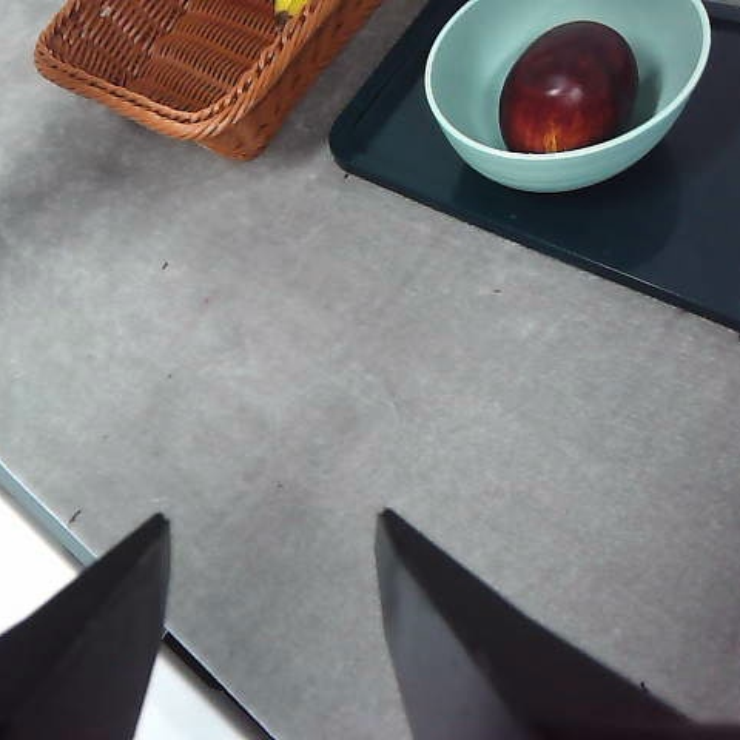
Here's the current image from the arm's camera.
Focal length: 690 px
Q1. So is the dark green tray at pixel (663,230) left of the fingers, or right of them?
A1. right

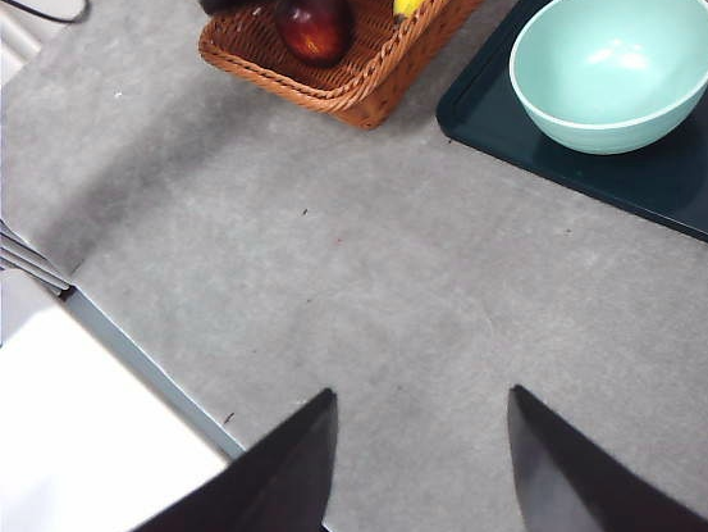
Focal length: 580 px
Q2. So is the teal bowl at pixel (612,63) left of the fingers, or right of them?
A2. right

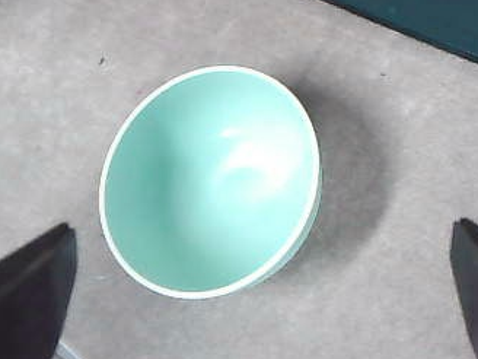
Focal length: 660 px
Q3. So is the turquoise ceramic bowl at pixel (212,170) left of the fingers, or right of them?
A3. left

